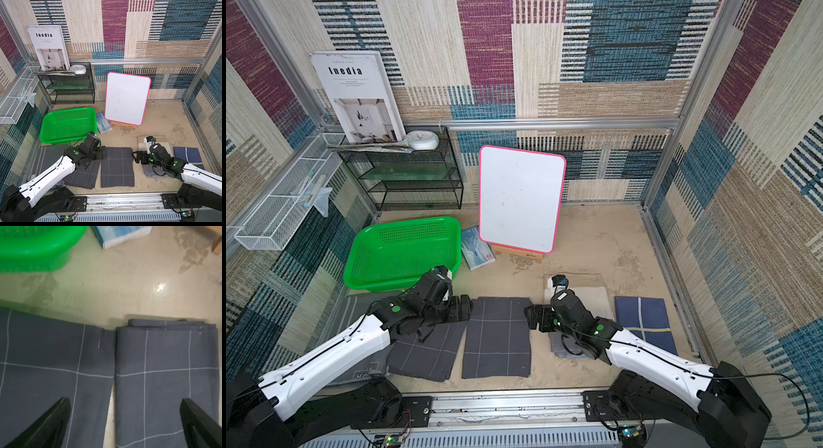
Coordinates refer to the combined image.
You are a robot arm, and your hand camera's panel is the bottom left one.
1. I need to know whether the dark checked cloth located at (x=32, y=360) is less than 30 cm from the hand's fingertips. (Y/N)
Y
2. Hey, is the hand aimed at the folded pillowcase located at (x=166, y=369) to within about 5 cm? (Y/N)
N
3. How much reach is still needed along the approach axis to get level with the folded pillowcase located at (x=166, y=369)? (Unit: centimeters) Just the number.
10.5
